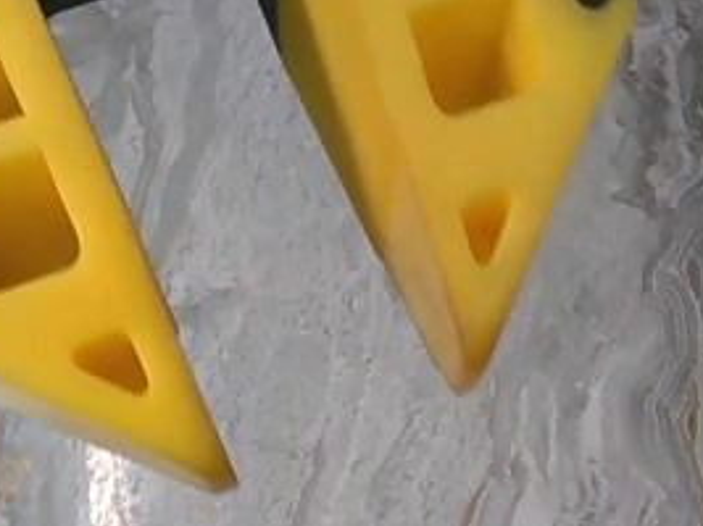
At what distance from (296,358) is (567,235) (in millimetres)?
109

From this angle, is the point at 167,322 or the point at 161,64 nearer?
the point at 167,322

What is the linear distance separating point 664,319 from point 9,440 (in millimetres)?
241

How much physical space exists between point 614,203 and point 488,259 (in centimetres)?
29.8

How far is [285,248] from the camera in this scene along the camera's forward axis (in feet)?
1.29

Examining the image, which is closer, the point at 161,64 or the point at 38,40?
the point at 38,40

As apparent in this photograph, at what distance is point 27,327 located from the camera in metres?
0.09

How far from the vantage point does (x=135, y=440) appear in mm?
88

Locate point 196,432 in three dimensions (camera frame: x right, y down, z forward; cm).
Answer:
(-1.4, 1.5, 8.9)

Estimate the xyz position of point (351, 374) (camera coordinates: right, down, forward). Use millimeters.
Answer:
(0, 40, 368)

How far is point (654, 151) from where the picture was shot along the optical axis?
38.5 cm

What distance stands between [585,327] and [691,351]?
0.122ft

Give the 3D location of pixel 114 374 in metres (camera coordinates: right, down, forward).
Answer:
(-0.021, 0.010, 0.091)

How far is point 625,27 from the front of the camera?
9.6 cm

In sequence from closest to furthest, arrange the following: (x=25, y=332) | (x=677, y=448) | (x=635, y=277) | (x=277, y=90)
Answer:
(x=25, y=332)
(x=677, y=448)
(x=635, y=277)
(x=277, y=90)

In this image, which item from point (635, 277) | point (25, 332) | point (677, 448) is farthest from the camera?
point (635, 277)

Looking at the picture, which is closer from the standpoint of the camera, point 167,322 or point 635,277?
point 167,322

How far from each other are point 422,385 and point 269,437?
0.06m

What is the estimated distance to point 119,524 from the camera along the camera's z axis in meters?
0.36

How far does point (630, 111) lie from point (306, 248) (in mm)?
133

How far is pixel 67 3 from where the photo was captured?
0.15 m

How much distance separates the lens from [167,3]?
17.55 inches

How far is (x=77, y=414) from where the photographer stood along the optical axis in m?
0.09
